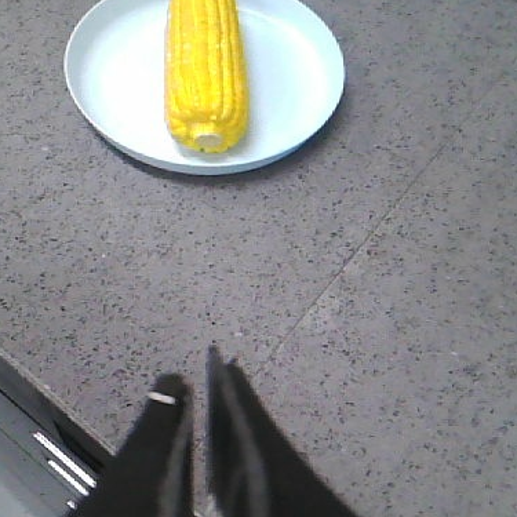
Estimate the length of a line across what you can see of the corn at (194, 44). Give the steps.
True size ≈ 4.7 cm
Edge pixels: (166, 44), (241, 44)
Size in pixels = 241 - 166 = 75 px
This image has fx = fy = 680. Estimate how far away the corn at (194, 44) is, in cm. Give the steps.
Distance = focal length * true size / size in pixels = 680 * 4.7 / 75 = 42.6 cm
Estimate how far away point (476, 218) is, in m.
0.410
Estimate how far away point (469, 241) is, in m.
0.400
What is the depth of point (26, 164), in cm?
42.0
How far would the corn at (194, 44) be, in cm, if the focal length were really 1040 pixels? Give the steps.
Distance = focal length * true size / size in pixels = 1040 * 4.7 / 75 = 65.2 cm
